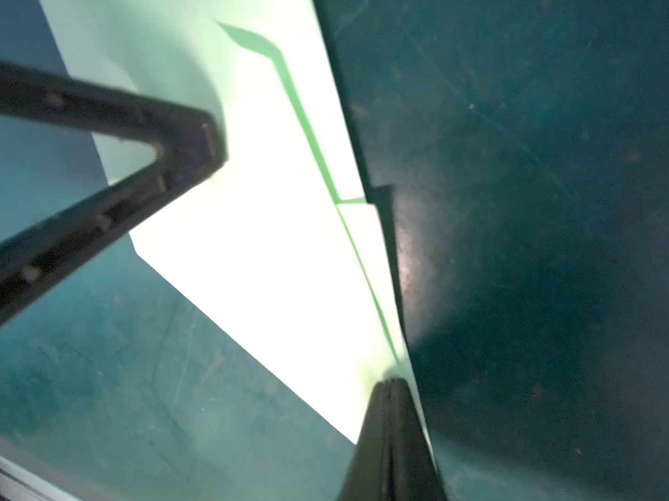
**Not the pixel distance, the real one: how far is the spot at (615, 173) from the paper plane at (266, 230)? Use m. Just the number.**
0.091

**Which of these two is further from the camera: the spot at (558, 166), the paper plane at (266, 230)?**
paper plane at (266, 230)

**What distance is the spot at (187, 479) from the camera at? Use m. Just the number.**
0.170

